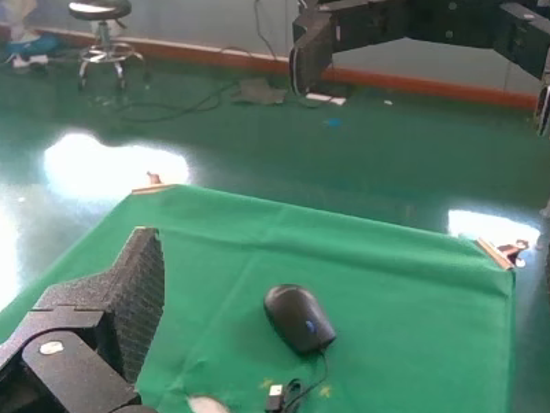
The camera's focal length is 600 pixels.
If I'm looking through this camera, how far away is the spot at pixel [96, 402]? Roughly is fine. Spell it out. Nine centimetres.
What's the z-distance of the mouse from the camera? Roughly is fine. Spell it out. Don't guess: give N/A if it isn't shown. Sixty-eight centimetres.
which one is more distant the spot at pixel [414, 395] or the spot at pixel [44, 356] The spot at pixel [414, 395].
